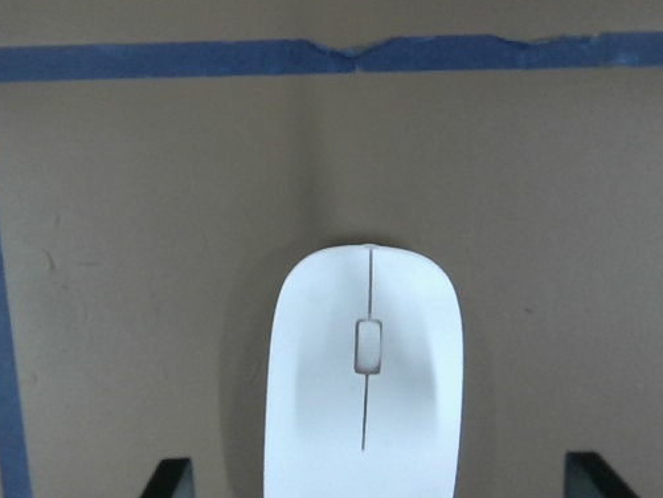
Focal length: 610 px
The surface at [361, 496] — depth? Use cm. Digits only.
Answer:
19.0
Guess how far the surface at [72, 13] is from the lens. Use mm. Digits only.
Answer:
176
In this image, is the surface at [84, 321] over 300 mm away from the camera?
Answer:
Nope.
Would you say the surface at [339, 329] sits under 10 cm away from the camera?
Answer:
Nope.
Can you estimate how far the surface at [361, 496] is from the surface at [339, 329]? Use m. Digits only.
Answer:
0.055
